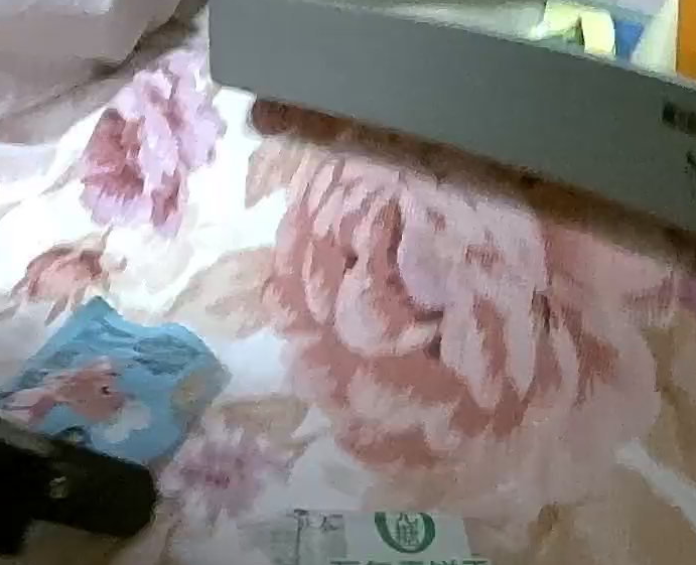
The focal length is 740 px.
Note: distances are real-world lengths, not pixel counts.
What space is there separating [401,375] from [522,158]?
0.245 ft

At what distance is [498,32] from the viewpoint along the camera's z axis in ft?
0.604

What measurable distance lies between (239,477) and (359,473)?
33mm

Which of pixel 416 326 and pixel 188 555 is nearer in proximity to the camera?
pixel 188 555

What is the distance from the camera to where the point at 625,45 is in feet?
1.286

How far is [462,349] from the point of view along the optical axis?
22.2 cm

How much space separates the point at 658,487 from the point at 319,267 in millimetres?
135

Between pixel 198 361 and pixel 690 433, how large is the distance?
0.147 meters

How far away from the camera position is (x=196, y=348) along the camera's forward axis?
0.234m

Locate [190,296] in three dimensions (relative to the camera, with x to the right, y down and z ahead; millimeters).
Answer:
(-58, 4, 270)

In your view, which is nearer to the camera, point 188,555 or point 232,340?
point 188,555

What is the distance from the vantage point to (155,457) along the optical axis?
0.200 m

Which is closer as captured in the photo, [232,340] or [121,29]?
[232,340]

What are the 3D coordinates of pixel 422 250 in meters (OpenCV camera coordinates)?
(0.024, -0.010, 0.237)

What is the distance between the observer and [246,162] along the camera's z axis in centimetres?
29.5

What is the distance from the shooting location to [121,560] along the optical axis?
0.172 metres

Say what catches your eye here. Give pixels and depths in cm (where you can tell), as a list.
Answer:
- grey box (500, 79): 18.9 cm
- blue packet (118, 390)

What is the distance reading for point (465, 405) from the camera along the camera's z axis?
0.210 meters
